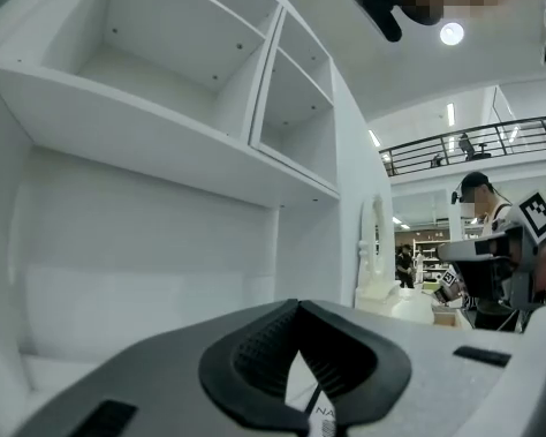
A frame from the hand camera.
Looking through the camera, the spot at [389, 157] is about 12.1 feet away.
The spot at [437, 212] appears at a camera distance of 11.5 feet.
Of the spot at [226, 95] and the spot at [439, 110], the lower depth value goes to the spot at [226, 95].
